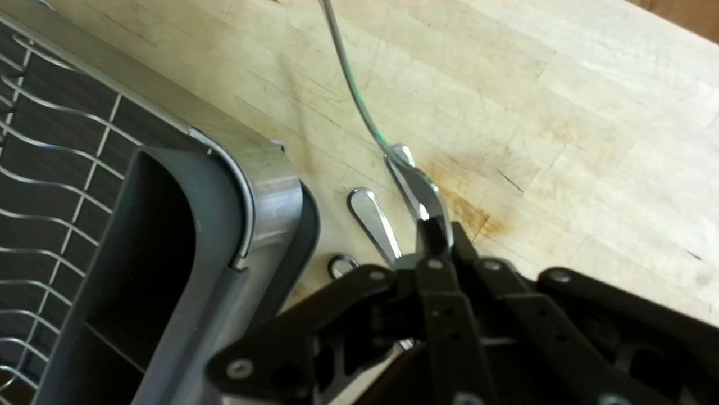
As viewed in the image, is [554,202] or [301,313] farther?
[554,202]

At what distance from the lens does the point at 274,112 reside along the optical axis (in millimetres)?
332

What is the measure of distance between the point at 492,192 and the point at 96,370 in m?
0.274

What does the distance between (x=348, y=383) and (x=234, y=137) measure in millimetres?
166

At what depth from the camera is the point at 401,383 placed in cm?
8.3

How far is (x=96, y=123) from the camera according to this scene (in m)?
0.319

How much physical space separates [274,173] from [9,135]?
26.3 centimetres

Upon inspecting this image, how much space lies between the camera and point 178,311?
0.606ft

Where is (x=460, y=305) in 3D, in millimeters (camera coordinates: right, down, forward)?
(24, 25, 99)

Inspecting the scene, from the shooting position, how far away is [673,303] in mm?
274

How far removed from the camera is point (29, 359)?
14.31 inches

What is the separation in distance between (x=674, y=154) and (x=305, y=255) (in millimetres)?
249

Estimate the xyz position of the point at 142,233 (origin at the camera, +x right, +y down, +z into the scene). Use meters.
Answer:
(-0.113, 0.015, 0.212)

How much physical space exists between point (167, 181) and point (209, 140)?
0.096 feet

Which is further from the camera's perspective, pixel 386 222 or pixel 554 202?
pixel 386 222

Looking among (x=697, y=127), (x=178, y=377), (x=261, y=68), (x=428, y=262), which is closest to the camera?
(x=428, y=262)

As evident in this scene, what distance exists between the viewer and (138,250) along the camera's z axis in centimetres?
21.6

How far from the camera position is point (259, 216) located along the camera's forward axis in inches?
8.55

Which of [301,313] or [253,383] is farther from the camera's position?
[301,313]

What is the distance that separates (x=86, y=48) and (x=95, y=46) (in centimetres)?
2.7

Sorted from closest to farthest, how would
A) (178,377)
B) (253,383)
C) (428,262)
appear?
(253,383) < (428,262) < (178,377)

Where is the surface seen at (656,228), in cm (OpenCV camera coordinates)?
(19.4, 1.6, 27.2)

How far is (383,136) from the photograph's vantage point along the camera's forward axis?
0.311 meters
